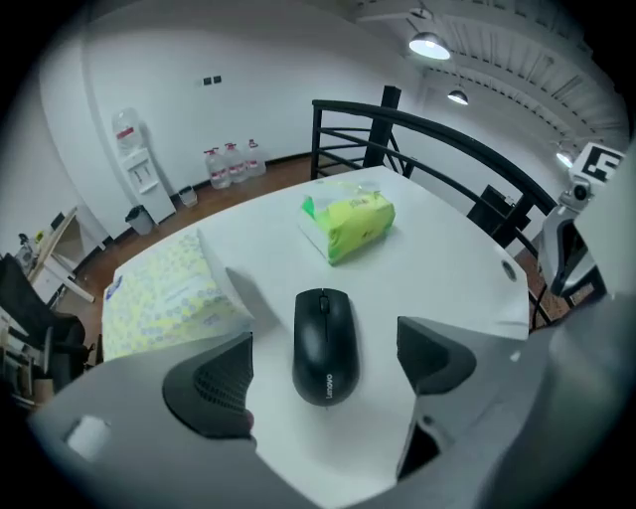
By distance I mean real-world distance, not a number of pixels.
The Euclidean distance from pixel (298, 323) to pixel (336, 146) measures 1618 mm.
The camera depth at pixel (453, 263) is 227 mm.
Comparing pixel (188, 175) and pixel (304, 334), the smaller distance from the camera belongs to pixel (304, 334).
